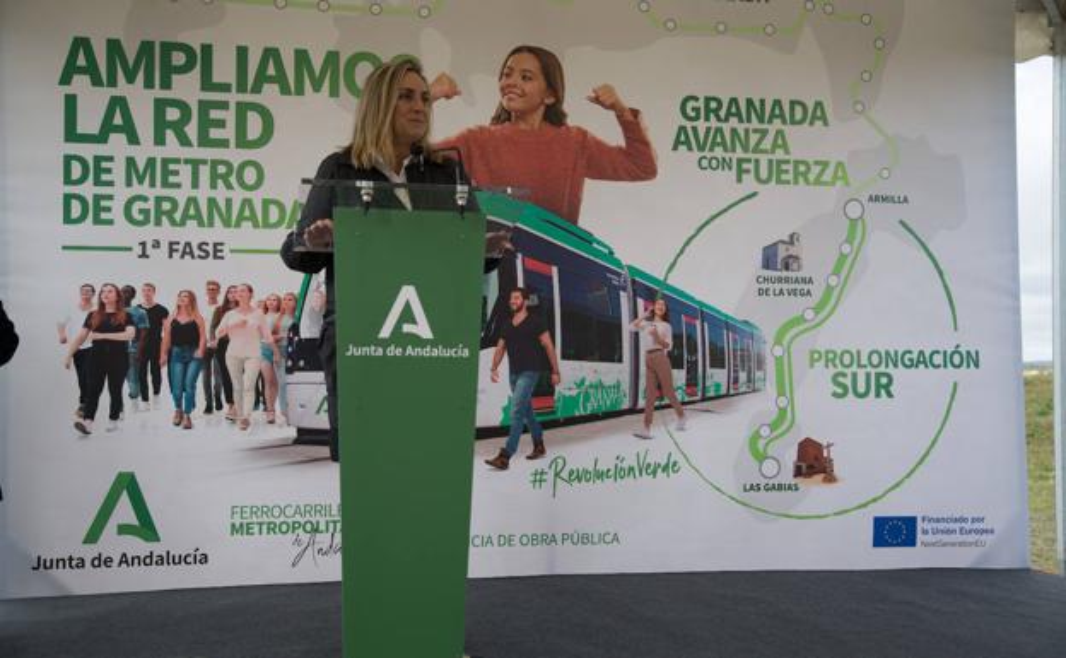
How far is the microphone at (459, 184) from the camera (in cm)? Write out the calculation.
Edge pixels: (449, 149), (466, 209)
True size across the view: about 14.7 cm
Size in the image = sqrt((466 - 449)^2 + (209 - 149)^2) = 62 px
Focal length: about 920 px
Distance from the camera = focal length * true size / size in the image = 920 * 14.7 / 62 = 218.1 cm
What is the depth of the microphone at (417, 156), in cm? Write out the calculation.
Edge pixels: (417, 142), (417, 170)
True size across the view: about 8.4 cm
Size in the image = 170 - 142 = 28 px
Distance from the camera = focal length * true size / size in the image = 920 * 8.4 / 28 = 276.0 cm
